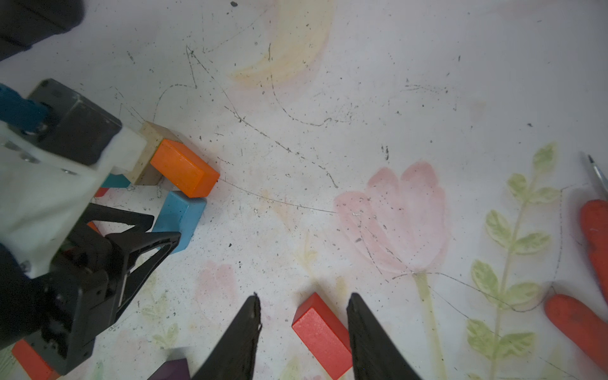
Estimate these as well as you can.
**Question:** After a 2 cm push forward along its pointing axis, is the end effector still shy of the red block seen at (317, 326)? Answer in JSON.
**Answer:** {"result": true}

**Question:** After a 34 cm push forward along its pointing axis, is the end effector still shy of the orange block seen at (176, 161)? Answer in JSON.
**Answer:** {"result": false}

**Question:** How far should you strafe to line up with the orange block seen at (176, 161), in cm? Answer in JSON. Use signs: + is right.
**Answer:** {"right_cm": -13.0}

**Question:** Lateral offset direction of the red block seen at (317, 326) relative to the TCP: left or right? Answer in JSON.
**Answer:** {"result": "right"}

